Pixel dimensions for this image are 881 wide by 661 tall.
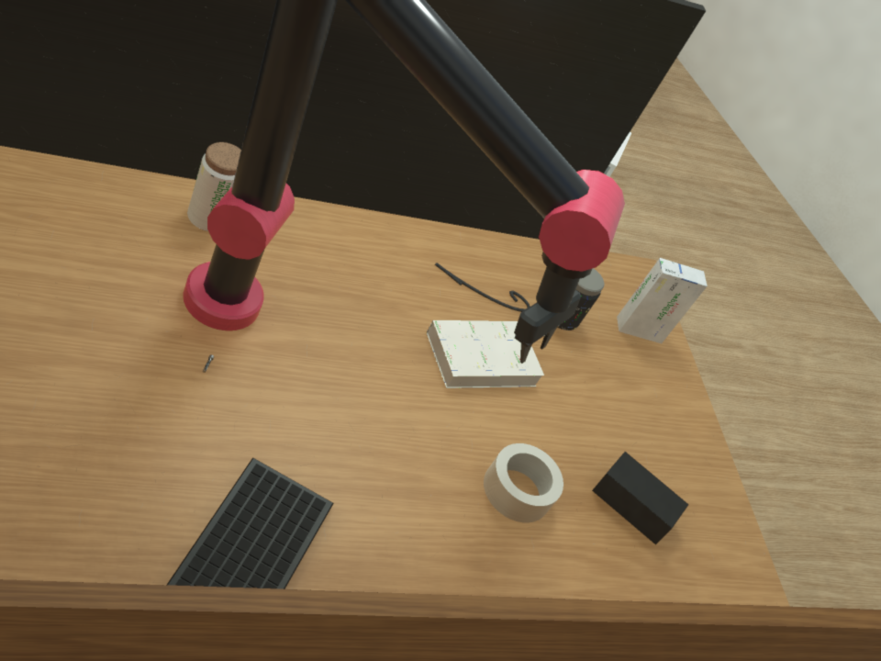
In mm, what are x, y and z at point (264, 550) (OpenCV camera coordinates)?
(-230, 287, 1411)

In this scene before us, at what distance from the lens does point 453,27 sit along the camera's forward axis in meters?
2.092

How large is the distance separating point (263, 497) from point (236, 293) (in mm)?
331

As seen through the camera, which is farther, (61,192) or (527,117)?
(61,192)

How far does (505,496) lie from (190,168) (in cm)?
107.8

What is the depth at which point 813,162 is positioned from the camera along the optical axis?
4.254 m

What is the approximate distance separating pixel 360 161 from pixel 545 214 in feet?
3.340

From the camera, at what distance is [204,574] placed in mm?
1358

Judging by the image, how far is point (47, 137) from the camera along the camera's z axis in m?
2.142

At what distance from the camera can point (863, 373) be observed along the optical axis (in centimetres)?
379.0

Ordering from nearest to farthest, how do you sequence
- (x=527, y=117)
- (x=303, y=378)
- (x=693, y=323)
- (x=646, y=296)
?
(x=527, y=117) < (x=303, y=378) < (x=646, y=296) < (x=693, y=323)

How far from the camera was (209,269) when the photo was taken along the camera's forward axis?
1.619 m

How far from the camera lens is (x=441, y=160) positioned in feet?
7.705

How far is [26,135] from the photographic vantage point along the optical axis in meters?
2.131

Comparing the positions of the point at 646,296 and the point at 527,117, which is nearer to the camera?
the point at 527,117

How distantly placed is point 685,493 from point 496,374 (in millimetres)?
375

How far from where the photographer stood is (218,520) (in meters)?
1.415

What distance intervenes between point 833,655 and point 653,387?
2.937 ft

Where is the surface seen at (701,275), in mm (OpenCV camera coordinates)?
(465, -97, 1924)

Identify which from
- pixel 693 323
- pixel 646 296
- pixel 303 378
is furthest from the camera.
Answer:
pixel 693 323

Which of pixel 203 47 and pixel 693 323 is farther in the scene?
pixel 693 323

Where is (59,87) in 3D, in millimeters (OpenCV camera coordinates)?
(-727, -463, 2059)

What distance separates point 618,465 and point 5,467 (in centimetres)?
89.6
